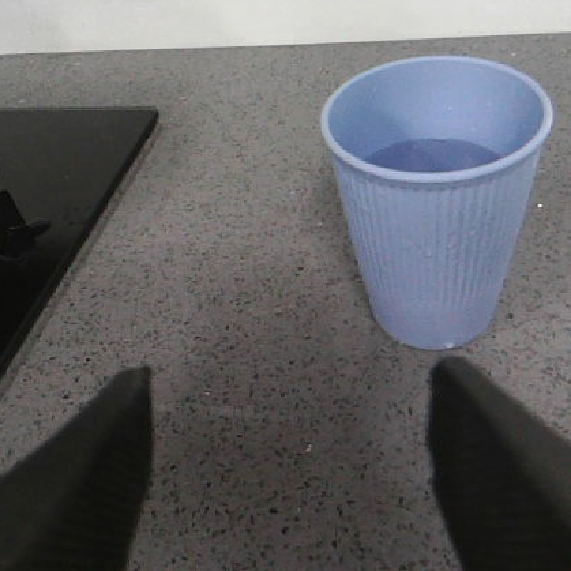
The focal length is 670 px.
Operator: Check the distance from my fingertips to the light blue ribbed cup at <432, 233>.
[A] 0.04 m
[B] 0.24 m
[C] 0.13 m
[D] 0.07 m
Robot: [C] 0.13 m
